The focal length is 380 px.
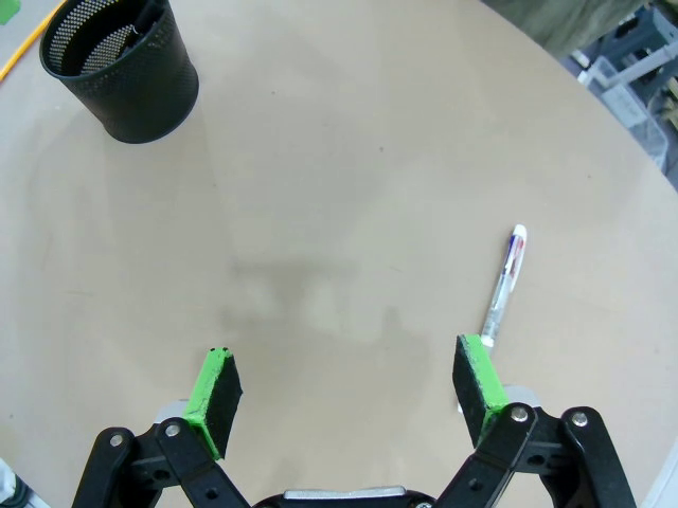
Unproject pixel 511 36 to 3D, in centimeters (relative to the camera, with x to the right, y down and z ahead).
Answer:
(15.9, -20.9, 28.7)

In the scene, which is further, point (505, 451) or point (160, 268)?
point (160, 268)

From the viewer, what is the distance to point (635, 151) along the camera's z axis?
0.975 ft

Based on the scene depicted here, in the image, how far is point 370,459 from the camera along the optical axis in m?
0.238

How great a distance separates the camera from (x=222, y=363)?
12.1cm

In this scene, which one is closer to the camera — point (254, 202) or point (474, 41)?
point (254, 202)

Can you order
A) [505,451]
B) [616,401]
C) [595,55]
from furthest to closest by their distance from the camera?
1. [595,55]
2. [616,401]
3. [505,451]

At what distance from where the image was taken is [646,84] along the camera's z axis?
124.2 cm

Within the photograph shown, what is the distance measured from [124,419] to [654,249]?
0.481 meters

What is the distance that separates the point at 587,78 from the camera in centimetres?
117.8

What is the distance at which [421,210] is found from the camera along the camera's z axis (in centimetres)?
25.8

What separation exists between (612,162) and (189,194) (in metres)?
0.365

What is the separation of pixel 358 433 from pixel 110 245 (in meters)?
0.209

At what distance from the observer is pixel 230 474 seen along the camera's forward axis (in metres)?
0.225

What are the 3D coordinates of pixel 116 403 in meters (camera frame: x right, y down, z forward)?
(-0.152, 0.096, 0.218)

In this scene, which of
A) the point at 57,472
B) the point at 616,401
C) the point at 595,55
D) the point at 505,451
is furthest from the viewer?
the point at 595,55

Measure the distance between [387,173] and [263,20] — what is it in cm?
15.8

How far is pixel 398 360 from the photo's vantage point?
0.247 metres

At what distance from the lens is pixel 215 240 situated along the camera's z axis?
0.779 feet

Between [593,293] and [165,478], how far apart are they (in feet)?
1.064

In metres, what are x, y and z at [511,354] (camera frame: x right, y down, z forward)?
(0.126, 0.068, 0.258)

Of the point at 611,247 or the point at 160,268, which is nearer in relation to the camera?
the point at 160,268

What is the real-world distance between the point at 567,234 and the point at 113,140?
35.5cm
